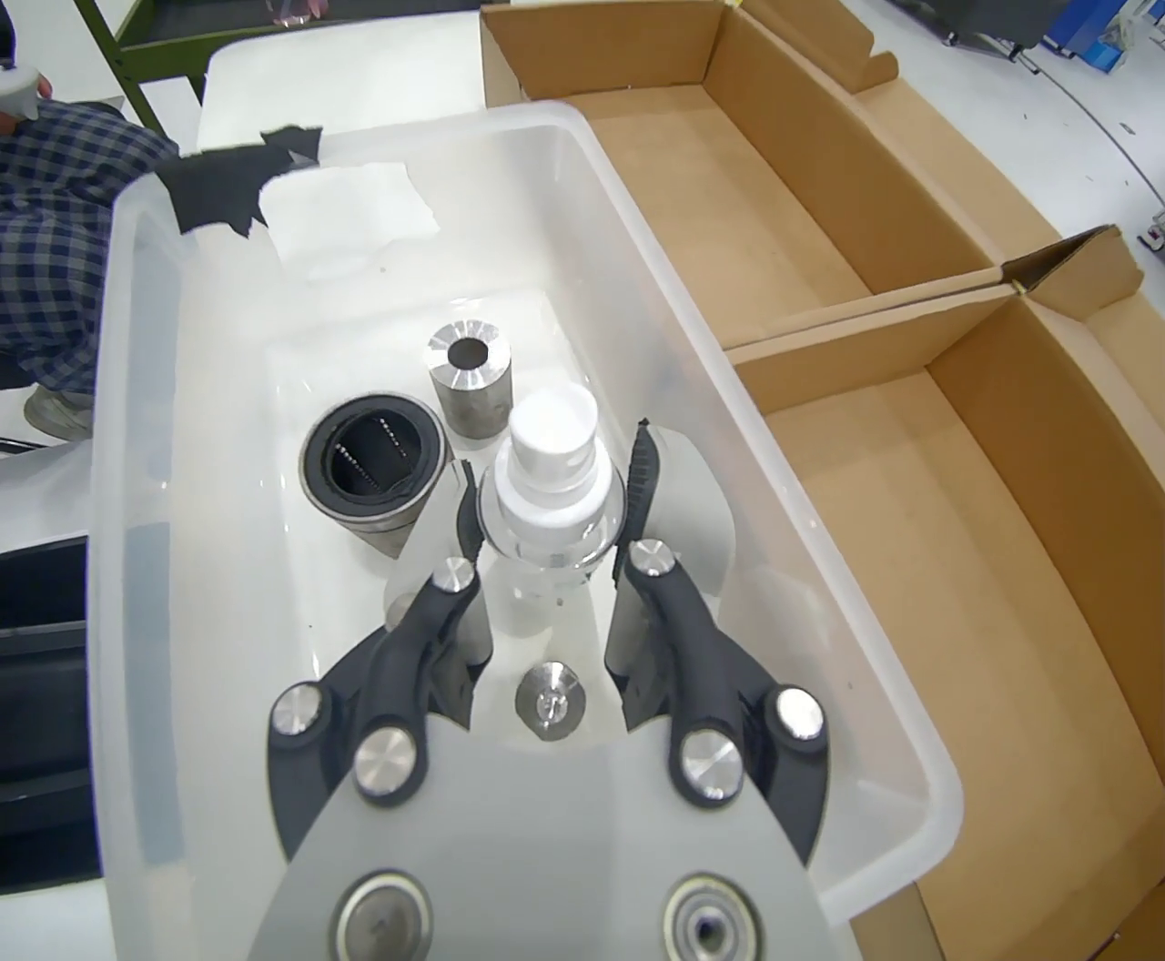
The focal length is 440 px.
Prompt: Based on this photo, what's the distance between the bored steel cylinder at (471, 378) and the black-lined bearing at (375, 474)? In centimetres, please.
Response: 6

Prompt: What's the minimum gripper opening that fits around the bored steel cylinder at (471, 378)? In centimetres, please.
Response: 3

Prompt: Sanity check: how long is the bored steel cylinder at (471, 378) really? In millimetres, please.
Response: 57

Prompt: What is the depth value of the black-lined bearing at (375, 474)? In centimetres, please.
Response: 19

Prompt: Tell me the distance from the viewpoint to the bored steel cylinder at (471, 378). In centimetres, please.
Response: 19

